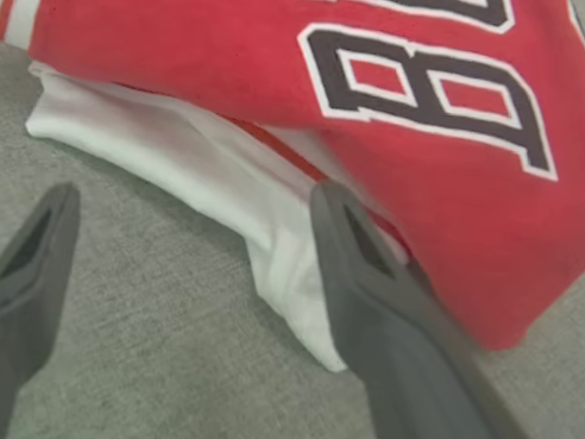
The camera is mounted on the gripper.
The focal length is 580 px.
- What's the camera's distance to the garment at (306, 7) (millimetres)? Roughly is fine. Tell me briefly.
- Maybe 142 mm.
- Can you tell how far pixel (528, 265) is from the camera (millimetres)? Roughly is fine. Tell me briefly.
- Close to 161 mm.
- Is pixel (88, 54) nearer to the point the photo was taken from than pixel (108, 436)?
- No
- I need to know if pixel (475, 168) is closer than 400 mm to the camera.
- Yes
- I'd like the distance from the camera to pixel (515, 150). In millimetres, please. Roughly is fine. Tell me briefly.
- Close to 153 mm.
